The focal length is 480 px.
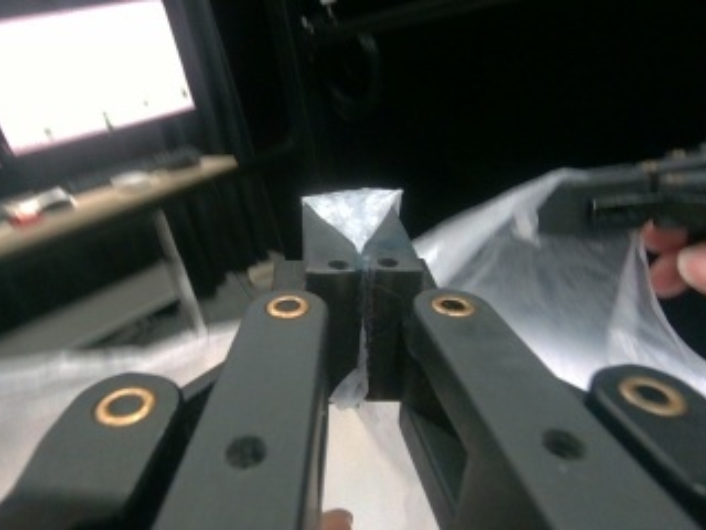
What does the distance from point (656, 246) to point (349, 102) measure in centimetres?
133.4

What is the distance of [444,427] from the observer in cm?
8.3

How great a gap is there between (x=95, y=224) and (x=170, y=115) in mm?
727

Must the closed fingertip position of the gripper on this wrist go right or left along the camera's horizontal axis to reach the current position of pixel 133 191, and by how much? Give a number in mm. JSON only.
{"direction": "left", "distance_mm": 593}

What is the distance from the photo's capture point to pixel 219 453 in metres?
0.050

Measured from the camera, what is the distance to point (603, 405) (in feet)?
0.209

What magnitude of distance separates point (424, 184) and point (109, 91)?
40.45 inches

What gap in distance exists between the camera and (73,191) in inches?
51.57

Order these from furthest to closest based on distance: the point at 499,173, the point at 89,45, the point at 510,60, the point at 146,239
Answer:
the point at 146,239, the point at 89,45, the point at 499,173, the point at 510,60

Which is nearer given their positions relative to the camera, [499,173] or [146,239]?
[499,173]

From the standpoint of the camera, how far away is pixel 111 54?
143.6 cm

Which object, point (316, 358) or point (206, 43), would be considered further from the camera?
point (206, 43)

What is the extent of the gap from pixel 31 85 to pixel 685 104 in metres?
1.596

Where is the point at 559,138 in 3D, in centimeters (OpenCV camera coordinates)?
(46.6, -28.8, 112.2)

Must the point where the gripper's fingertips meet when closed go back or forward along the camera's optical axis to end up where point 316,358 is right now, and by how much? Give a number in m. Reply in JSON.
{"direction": "back", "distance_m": 0.041}

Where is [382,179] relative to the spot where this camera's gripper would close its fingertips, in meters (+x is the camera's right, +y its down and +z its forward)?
(0.093, -0.260, 1.400)

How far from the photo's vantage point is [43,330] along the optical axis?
4.729 ft

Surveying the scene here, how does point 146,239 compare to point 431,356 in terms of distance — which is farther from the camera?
point 146,239

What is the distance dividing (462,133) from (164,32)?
1.039 metres

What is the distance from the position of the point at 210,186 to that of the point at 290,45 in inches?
17.67

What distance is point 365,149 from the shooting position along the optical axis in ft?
4.902

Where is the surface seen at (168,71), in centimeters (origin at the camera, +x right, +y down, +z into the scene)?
(-62.8, -65.7, 158.2)

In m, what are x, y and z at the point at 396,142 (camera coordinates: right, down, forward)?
(0.123, -0.360, 1.423)

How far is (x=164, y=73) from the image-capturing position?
157.1cm

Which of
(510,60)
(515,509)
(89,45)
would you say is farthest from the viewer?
(89,45)

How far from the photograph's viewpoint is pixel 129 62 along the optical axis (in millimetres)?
1480

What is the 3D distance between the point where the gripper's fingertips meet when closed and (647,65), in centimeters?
107.2
